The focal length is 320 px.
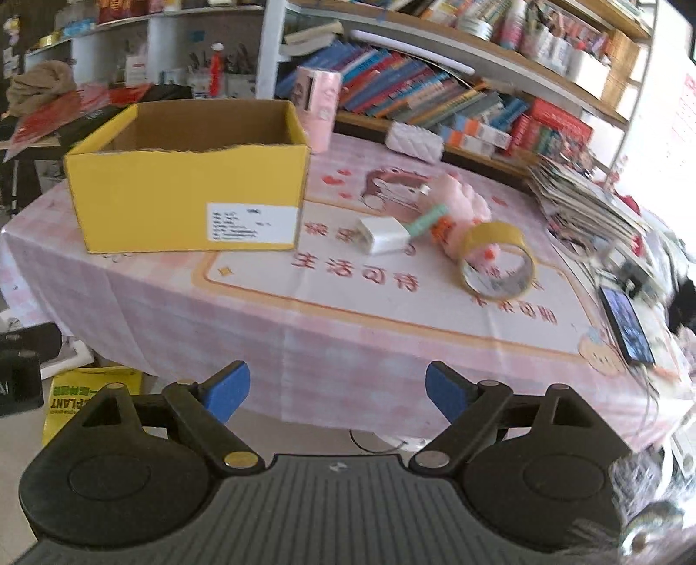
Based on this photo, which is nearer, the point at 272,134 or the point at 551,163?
the point at 272,134

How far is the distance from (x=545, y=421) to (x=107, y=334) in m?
0.46

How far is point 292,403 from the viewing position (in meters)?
0.35

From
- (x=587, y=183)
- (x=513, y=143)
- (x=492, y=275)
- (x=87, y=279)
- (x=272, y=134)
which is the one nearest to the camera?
(x=87, y=279)

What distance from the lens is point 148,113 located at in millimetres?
363

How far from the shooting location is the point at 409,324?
296mm

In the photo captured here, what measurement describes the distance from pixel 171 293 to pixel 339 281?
0.16m

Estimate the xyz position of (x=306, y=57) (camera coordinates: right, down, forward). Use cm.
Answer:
(-7.3, -58.6, 67.0)

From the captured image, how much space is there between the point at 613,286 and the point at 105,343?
33.20 inches

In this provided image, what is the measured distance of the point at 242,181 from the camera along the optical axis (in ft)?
0.89

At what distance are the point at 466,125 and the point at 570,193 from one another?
0.30 m

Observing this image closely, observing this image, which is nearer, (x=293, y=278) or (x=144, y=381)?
(x=293, y=278)

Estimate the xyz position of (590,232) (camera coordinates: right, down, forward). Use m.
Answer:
(0.552, -0.122, 0.534)

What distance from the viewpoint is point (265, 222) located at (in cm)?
30.9

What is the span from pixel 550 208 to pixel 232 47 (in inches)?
40.34

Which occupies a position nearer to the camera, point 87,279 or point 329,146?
point 87,279

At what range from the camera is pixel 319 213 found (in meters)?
0.41

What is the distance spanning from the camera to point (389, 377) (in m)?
0.29

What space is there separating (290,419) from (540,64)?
862 millimetres

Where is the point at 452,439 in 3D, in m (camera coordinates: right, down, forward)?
(0.026, 0.033, 0.063)

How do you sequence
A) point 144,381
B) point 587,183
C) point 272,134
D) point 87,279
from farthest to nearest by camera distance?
point 144,381 > point 587,183 > point 272,134 > point 87,279

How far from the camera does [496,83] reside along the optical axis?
0.65 metres

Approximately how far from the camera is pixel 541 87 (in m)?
0.68
